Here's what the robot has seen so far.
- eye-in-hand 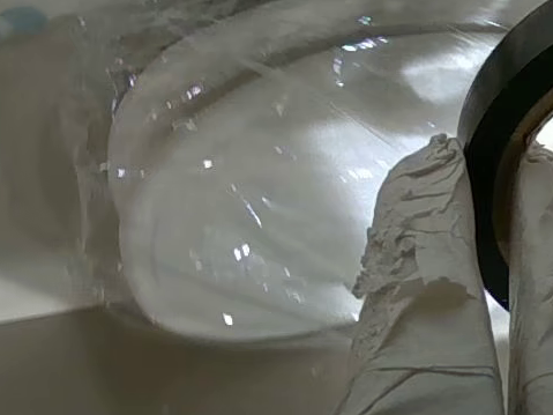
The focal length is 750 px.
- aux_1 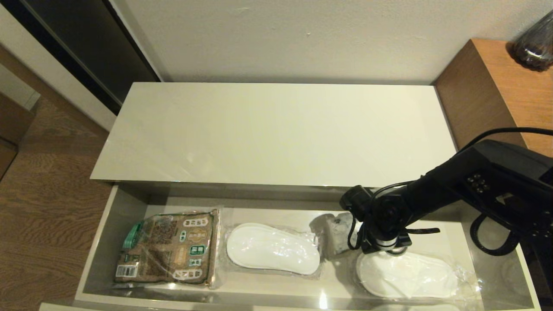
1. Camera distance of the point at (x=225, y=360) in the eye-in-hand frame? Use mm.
254 mm
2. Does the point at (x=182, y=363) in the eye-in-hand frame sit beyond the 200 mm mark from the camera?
yes
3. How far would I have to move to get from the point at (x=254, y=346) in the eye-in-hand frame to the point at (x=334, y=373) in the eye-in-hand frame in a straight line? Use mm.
28 mm
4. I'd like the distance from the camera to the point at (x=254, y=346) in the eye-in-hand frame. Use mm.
254 mm
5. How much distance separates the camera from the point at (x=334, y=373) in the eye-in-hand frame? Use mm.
254 mm
